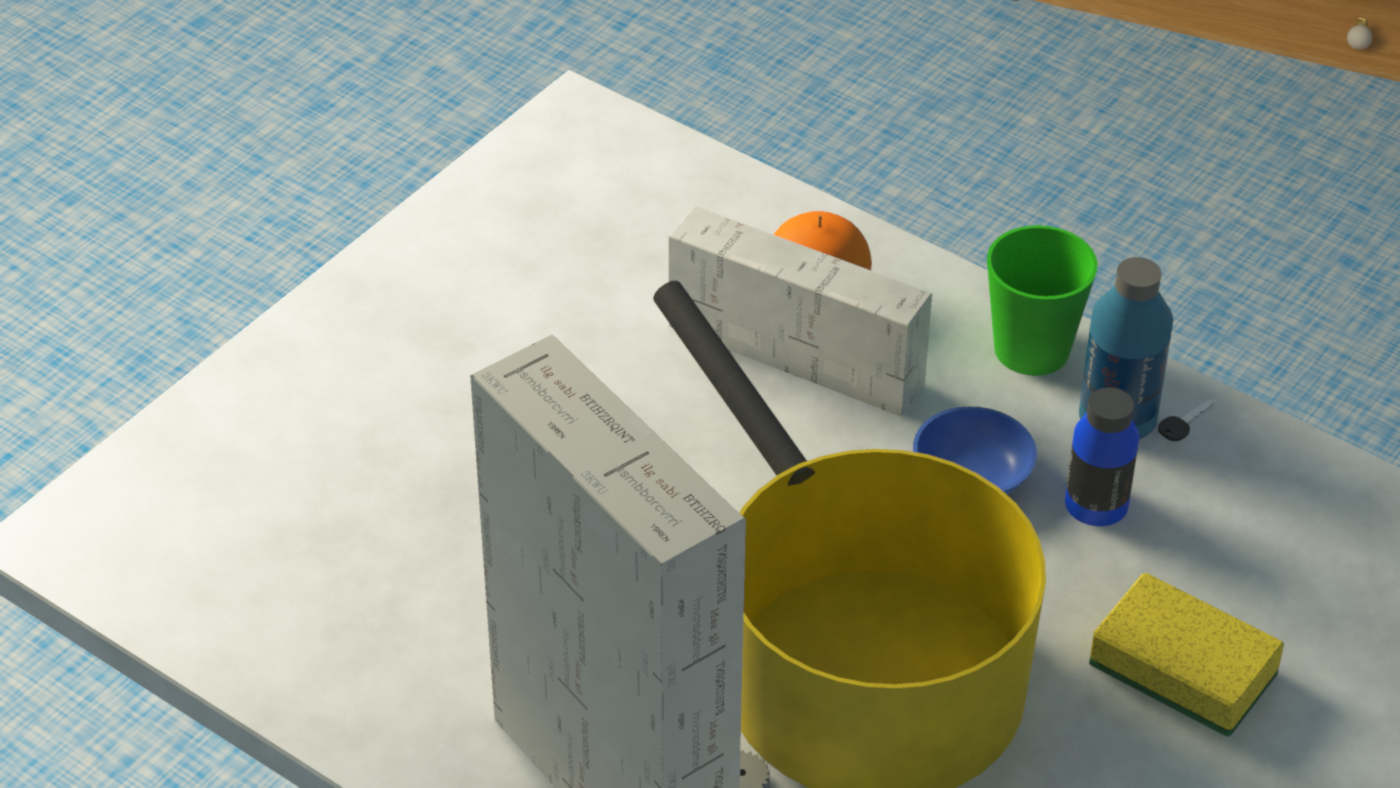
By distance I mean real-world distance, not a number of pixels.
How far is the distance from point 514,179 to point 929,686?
67.0 cm

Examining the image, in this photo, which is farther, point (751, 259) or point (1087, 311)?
point (1087, 311)

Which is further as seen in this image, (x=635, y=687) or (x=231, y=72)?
(x=231, y=72)

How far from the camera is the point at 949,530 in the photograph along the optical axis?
6.274ft

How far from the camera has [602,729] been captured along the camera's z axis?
1722 millimetres

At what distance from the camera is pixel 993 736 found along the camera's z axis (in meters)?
1.823

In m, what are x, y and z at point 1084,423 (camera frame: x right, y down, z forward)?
(0.257, 0.020, 1.953)

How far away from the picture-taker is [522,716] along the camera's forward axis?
1.824 m

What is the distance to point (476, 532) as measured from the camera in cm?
198.7

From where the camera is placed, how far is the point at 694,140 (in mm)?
2286

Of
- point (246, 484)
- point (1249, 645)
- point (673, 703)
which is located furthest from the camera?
point (246, 484)

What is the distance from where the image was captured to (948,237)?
10.806ft

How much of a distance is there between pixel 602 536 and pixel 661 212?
66.3cm

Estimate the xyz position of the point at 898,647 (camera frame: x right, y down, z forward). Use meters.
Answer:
(0.130, 0.166, 1.911)

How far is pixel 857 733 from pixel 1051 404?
392 mm

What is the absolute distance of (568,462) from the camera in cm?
160.4

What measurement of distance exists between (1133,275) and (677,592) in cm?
53.5
